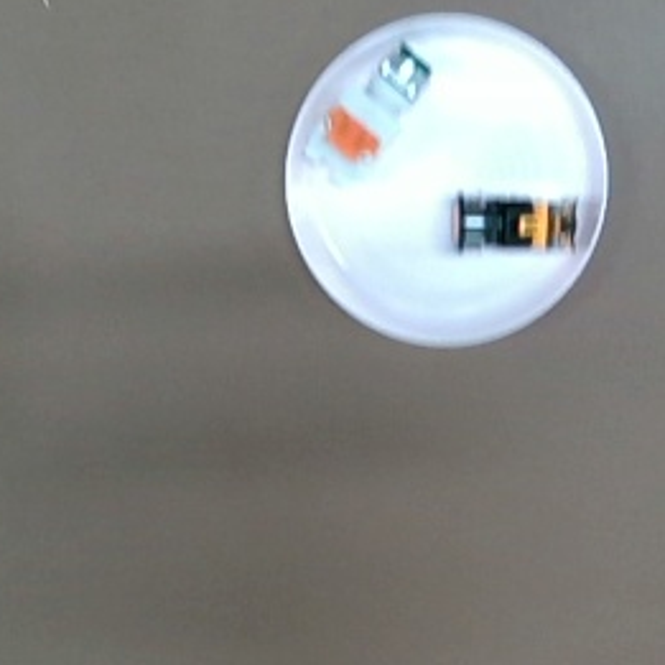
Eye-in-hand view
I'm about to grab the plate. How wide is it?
0.184 metres
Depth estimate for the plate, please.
0.571 metres
